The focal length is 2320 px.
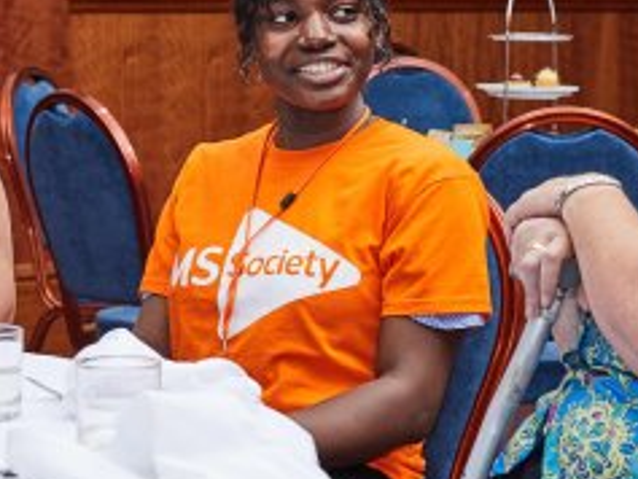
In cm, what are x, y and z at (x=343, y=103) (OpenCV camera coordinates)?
(3, -17, 294)

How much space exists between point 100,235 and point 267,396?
1873 mm

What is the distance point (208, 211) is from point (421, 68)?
3.04 m

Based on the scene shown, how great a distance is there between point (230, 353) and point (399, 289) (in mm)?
237

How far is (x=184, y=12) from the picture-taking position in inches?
292

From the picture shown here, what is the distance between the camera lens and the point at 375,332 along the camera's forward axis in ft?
9.13

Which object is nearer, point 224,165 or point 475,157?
point 224,165

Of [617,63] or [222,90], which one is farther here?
[617,63]

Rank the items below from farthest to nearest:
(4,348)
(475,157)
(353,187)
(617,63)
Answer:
(617,63) > (475,157) > (353,187) > (4,348)

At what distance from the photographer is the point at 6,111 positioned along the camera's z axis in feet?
15.6

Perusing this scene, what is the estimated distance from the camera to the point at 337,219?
2.80 metres

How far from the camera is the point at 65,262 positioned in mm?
4710

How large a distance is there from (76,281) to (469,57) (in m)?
3.81

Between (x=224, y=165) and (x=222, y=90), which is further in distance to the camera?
(x=222, y=90)

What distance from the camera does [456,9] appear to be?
324 inches

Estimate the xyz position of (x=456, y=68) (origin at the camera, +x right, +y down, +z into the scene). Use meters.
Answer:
(0.49, -0.61, 8.30)

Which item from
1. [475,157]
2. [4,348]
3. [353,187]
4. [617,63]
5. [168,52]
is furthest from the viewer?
[617,63]

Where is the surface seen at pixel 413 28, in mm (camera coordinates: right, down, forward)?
(329, -739, 8107)

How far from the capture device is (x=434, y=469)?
2.85 metres

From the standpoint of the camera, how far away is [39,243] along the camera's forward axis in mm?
4780

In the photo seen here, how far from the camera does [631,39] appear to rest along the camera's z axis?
8.95 meters

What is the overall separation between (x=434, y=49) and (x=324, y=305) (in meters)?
5.49

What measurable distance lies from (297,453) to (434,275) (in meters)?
0.77
